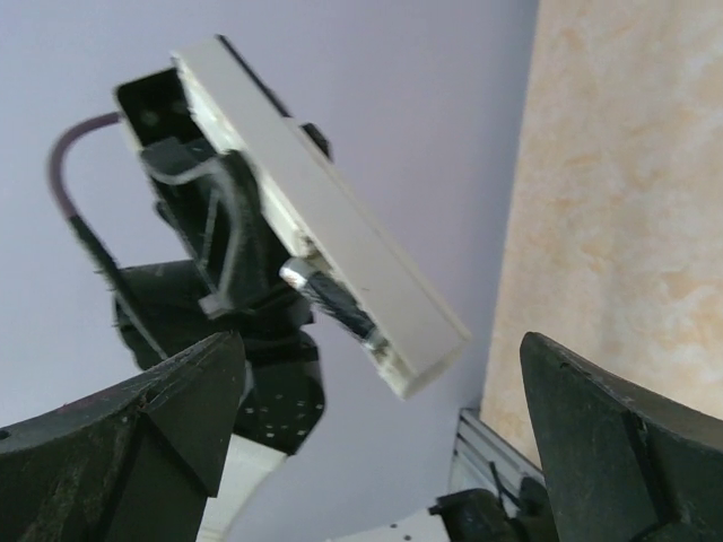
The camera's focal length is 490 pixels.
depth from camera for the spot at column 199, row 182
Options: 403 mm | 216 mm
216 mm
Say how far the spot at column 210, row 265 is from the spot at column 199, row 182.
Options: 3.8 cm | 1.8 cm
3.8 cm
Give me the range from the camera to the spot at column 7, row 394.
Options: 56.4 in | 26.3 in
26.3 in
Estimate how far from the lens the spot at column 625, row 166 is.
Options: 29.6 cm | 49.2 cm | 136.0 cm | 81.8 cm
49.2 cm
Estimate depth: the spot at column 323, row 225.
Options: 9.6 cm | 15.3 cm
15.3 cm
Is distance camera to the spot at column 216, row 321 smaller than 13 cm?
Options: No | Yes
No
